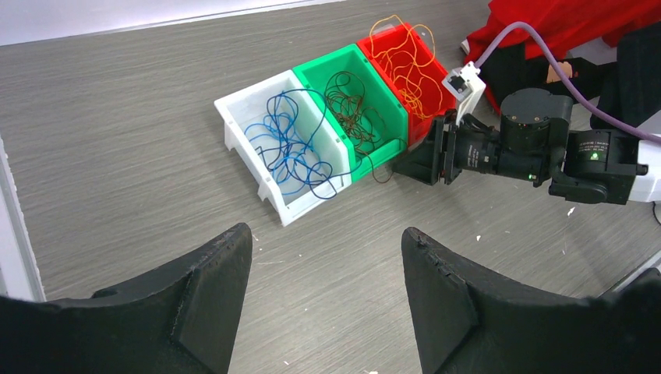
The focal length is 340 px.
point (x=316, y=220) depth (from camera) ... 50.0 centimeters
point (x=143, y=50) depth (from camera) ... 50.6 centimeters
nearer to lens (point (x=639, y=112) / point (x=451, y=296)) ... point (x=451, y=296)
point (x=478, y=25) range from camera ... 74.5 centimeters
